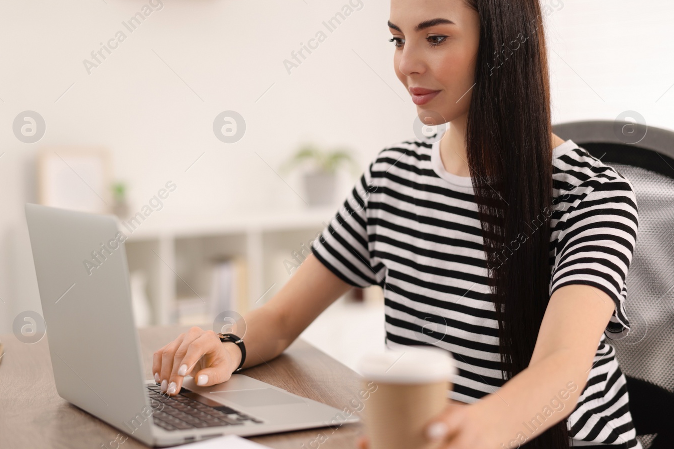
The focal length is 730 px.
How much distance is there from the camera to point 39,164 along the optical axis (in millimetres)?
2738

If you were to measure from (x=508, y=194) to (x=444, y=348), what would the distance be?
277 mm

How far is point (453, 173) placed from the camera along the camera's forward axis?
1.28 m

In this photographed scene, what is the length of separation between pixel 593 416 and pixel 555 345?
12.1 inches

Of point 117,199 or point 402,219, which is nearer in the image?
point 402,219

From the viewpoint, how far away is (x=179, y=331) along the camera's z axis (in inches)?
54.8

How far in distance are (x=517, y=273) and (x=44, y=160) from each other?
2176 mm

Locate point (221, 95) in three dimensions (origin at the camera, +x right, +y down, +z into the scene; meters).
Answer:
(-0.50, -0.55, 3.14)

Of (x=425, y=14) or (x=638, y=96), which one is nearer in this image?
(x=425, y=14)

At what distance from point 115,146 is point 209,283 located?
2.22 ft

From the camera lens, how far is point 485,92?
114 centimetres

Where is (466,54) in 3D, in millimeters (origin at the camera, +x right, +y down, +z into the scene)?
(202, -265, 1136)

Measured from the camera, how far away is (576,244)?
100cm

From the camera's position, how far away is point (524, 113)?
3.73 feet

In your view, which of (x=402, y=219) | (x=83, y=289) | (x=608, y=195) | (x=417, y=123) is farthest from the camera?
(x=417, y=123)

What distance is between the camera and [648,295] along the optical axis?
1.13 m

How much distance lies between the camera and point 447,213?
1258 mm

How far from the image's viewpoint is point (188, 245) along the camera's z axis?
122 inches

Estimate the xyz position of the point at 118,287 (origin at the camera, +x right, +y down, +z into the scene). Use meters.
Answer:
(-0.22, 0.06, 0.73)

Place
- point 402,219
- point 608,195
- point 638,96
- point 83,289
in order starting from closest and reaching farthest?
point 83,289, point 608,195, point 402,219, point 638,96

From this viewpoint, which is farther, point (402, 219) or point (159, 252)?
point (159, 252)

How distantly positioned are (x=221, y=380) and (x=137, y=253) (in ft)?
6.41

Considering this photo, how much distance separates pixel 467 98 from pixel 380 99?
97.2 inches
